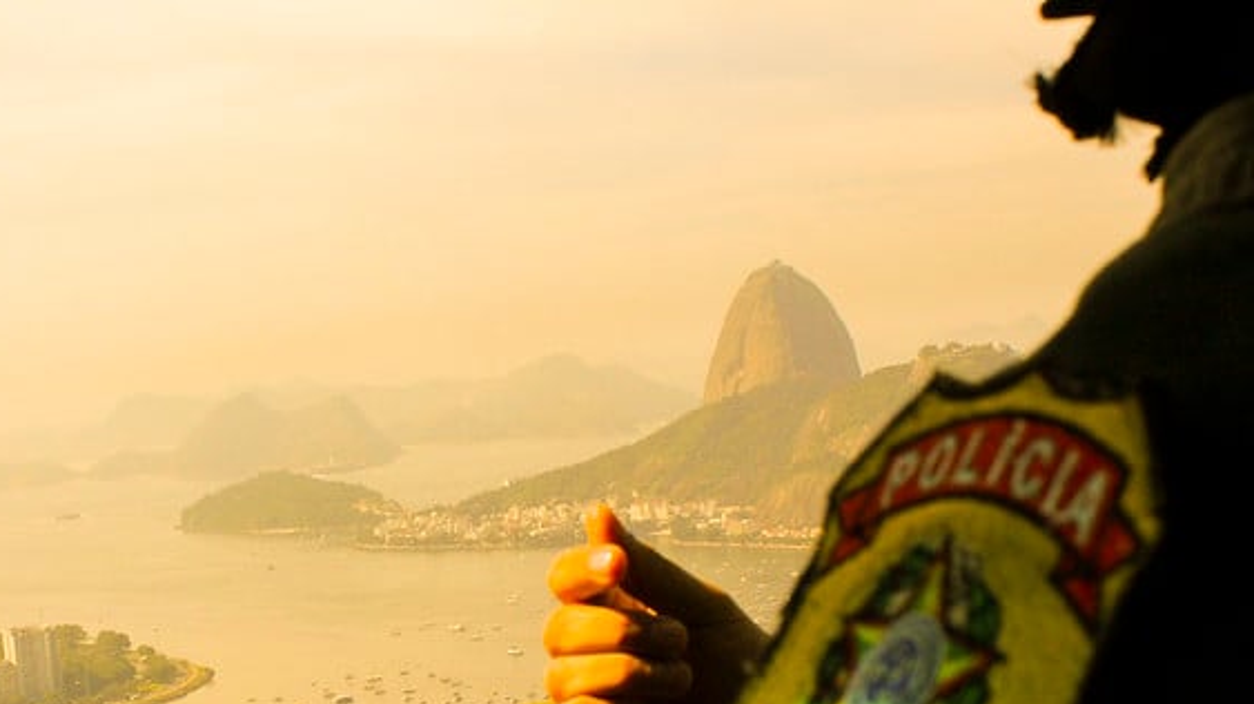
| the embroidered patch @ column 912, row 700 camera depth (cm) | 41.3 |
